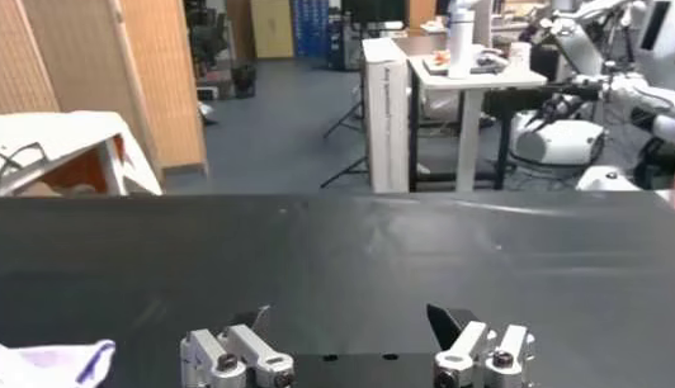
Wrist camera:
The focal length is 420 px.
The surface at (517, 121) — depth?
Approx. 267 cm
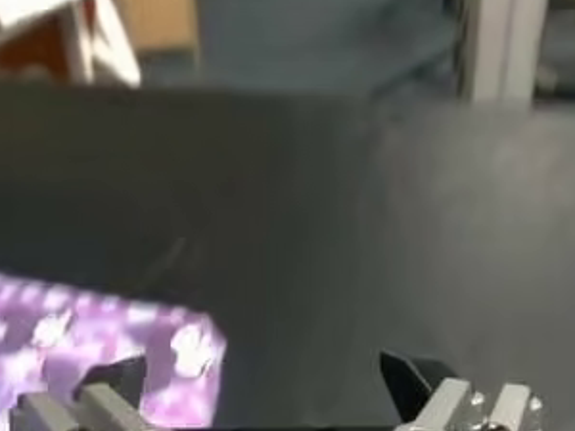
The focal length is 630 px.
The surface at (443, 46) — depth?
Approx. 288 cm
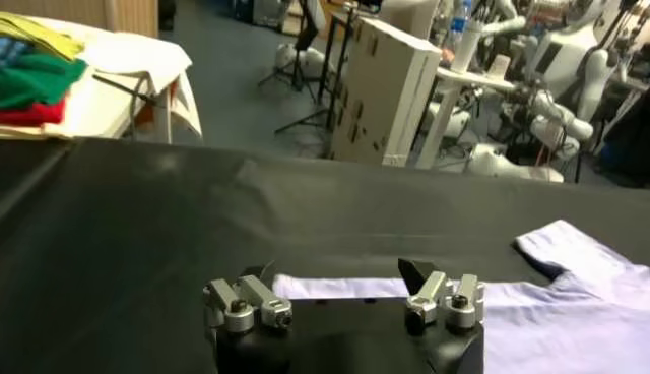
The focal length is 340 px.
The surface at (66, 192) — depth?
Approx. 35 cm
